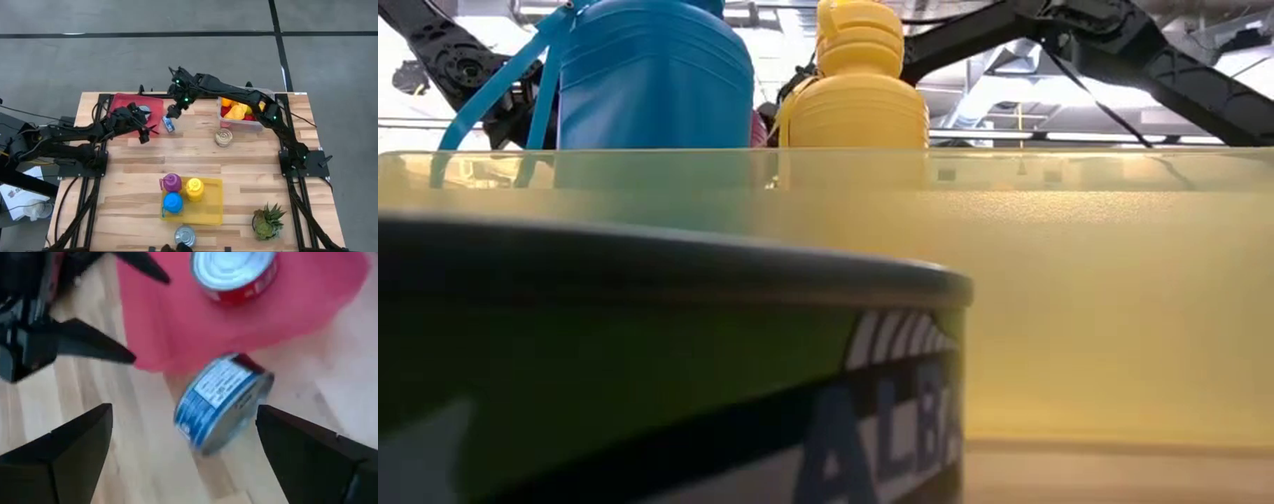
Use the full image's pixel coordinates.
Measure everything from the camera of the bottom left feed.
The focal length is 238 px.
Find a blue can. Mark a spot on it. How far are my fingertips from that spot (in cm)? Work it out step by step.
Where the fingertips would meet: pixel (185, 413), depth ≈ 10.9 cm
Blue can: pixel (221, 402), depth ≈ 15.2 cm
Forward = object depth − fingertip depth = 15.2 − 10.9 = 4.3 cm
Right of the fingertips ≈ 2.7 cm
Down from the fingertips ≈ 0.0 cm
Total distance = √(forward² + right² + down²) = √(4.3² + 2.7² + 0.0²) = 5.1 cm
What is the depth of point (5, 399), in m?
0.431
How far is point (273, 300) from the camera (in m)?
0.226
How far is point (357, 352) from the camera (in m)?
0.186
